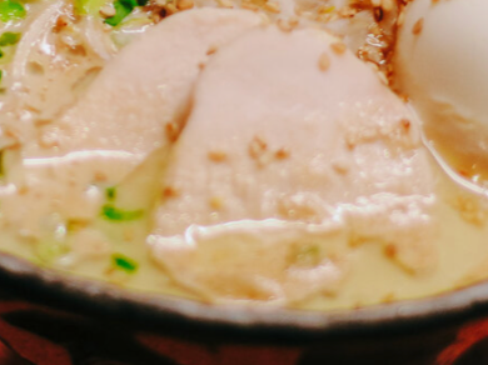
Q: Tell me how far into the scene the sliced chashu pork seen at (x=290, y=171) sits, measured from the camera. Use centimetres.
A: Roughly 32.5 centimeters.
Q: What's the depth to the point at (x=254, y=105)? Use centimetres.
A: Depth: 32.9 centimeters.
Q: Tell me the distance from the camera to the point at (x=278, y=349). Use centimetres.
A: About 29.4 centimeters from the camera.
